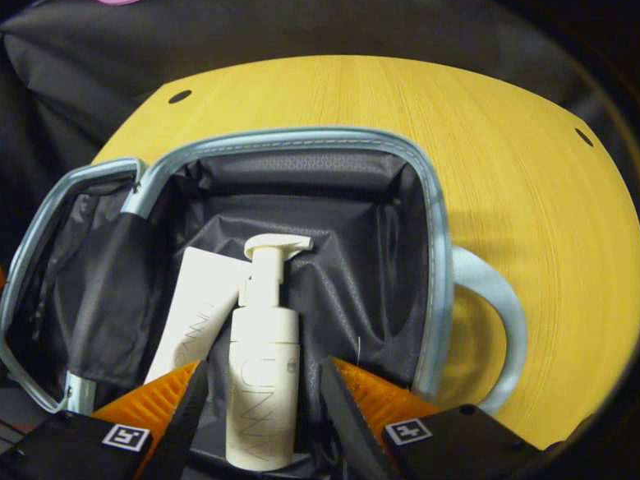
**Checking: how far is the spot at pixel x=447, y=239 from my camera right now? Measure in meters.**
approximately 0.132 meters

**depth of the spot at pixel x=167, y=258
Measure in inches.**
approximately 7.6 inches

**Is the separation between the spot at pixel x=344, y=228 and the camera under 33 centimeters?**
yes

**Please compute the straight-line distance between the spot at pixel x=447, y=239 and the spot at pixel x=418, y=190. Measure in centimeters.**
approximately 4.5 centimeters

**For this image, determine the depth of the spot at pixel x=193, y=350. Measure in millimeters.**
approximately 140 millimeters

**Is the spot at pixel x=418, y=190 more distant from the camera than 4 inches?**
yes

